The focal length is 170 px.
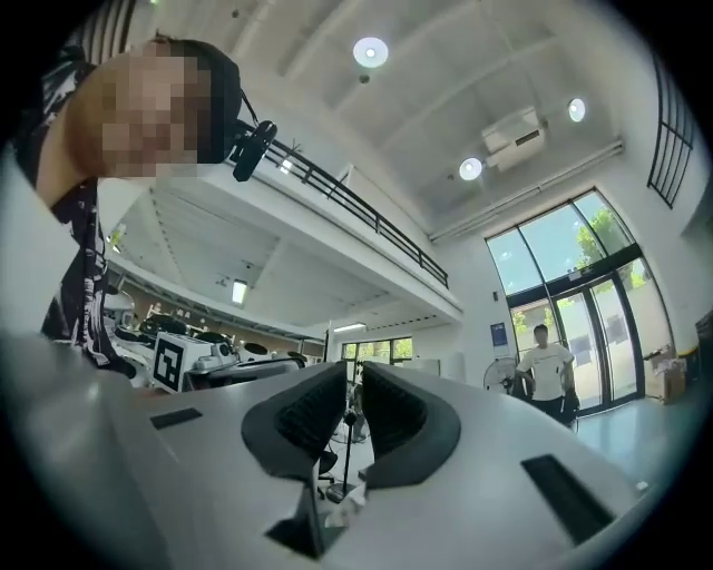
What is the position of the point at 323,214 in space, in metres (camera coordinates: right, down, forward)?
(-0.348, -0.693, 1.655)

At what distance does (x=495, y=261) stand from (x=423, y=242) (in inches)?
77.44

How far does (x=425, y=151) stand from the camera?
11.318 ft

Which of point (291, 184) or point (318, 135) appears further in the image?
point (318, 135)

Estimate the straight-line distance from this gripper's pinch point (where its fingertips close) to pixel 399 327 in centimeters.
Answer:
515.9

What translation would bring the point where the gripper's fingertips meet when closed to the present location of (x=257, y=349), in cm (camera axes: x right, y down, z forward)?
(-75.2, 46.5, 102.2)

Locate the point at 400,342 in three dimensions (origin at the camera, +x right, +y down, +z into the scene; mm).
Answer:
(1314, 1865, 4889)

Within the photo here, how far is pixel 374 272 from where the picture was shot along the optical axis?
2004 millimetres

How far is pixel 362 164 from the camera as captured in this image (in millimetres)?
3410

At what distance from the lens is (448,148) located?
323.7cm

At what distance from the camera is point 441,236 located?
453.6 centimetres

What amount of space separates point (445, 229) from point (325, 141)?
3.837 metres

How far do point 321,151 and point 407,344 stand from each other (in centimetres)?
547.8

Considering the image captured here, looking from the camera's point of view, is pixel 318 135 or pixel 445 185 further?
pixel 445 185

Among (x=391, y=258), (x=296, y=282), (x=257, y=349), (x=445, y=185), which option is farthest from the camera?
(x=445, y=185)

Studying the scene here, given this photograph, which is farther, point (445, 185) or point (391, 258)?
point (445, 185)

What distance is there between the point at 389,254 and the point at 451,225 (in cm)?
332.3

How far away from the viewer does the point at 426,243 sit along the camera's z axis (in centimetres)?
453.1

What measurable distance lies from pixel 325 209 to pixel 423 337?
398.0 cm

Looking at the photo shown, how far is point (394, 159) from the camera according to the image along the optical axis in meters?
3.757

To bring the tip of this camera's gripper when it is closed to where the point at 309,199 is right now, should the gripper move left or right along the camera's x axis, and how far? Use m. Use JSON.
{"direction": "left", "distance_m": 0.464}

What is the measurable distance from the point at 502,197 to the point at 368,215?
3.827 metres

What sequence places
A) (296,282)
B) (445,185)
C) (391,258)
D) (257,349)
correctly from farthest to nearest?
(445,185)
(296,282)
(391,258)
(257,349)

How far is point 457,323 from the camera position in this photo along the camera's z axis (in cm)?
362.1

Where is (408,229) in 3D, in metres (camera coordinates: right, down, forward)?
(1.274, -1.290, 4.028)

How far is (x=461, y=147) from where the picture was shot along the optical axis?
3115 millimetres

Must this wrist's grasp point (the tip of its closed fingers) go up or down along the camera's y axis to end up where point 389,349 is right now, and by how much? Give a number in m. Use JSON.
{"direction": "down", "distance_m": 2.094}
